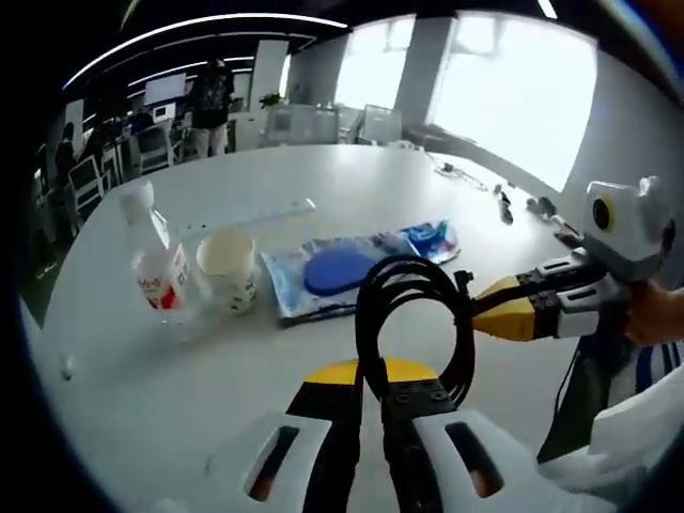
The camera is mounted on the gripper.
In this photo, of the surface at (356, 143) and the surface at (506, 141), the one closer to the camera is the surface at (506, 141).
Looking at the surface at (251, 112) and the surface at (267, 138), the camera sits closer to the surface at (267, 138).
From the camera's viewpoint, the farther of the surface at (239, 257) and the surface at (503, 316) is the surface at (239, 257).
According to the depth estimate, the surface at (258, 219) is 40 cm from the camera.
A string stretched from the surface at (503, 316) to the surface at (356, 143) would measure 238 cm.
